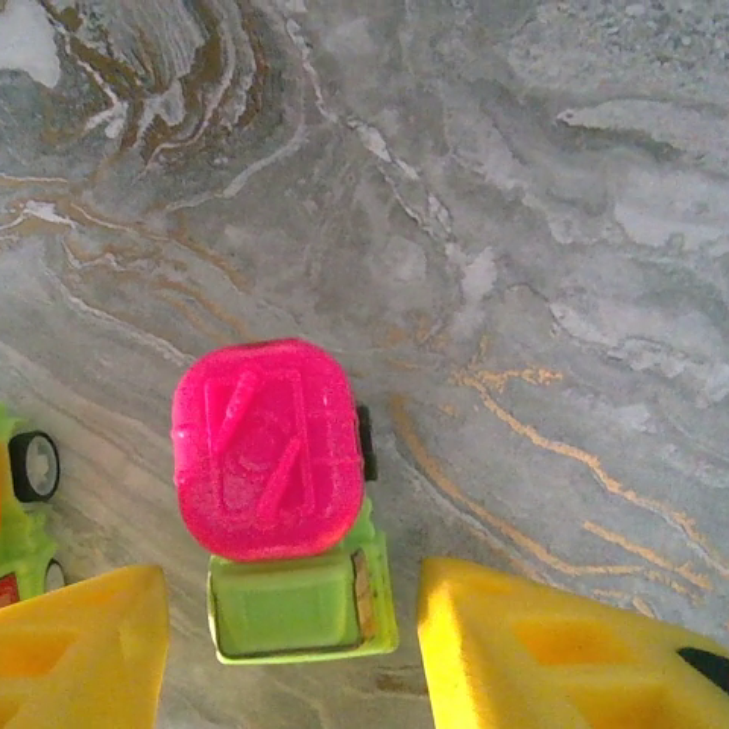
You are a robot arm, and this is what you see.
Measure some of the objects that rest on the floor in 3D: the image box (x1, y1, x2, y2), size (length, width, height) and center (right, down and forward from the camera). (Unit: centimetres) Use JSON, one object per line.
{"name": "pink and green toy truck", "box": [172, 340, 398, 664], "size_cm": [4.6, 2.6, 3.3], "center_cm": [-1.1, 2.1, 9.1]}

